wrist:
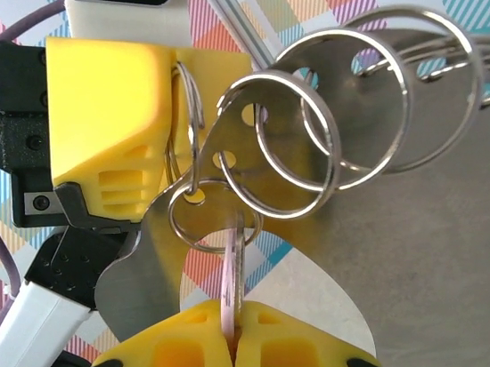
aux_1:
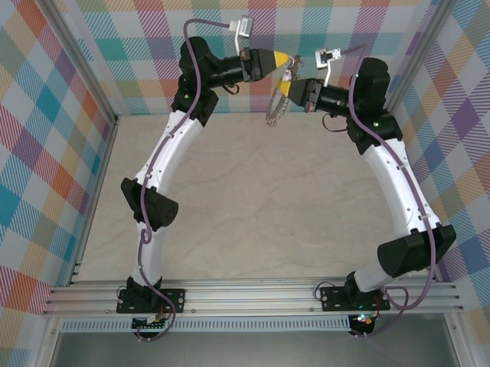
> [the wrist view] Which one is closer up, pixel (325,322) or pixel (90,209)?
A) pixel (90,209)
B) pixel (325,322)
A)
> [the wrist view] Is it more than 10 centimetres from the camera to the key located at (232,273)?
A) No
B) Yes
A)
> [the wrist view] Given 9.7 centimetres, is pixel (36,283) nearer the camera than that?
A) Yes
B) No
B)
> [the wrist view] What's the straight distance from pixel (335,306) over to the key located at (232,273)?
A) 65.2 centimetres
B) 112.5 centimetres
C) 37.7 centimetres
A)
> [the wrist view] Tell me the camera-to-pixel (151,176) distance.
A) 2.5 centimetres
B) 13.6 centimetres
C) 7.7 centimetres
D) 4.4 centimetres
C)
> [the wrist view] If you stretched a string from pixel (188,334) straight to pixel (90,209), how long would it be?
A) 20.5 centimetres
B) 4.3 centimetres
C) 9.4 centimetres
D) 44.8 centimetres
B)
